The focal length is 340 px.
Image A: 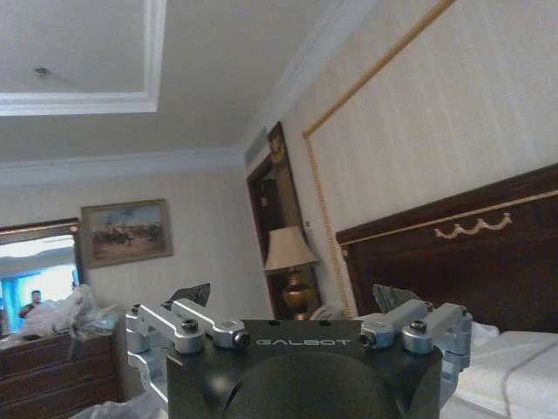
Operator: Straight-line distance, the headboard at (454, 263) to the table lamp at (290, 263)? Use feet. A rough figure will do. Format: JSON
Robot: {"value_ft": 4}
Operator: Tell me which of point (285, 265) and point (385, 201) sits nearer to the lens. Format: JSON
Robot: {"value": "point (385, 201)"}
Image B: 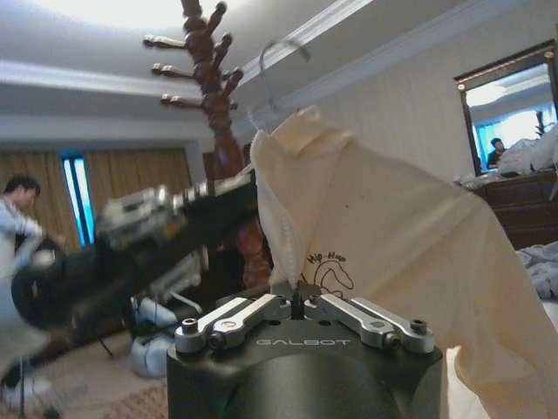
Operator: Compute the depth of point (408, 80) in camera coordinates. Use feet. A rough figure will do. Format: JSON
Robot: {"value_ft": 12}
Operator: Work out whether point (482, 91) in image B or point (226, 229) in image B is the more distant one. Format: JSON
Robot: {"value": "point (482, 91) in image B"}
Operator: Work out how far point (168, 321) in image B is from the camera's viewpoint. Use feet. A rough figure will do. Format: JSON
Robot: {"value_ft": 8}
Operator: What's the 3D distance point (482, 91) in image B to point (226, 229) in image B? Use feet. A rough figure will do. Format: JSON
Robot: {"value_ft": 12}
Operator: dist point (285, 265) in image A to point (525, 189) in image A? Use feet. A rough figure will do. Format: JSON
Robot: {"value_ft": 5}
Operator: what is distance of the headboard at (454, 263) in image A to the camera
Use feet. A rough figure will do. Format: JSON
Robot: {"value_ft": 5}
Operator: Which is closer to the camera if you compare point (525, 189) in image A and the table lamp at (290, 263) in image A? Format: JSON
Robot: {"value": "point (525, 189) in image A"}
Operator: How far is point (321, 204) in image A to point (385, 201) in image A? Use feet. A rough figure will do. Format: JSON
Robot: {"value_ft": 2}
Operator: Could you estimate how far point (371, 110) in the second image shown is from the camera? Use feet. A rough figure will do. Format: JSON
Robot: {"value_ft": 13}
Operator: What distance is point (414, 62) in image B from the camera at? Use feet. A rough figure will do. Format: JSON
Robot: {"value_ft": 11}
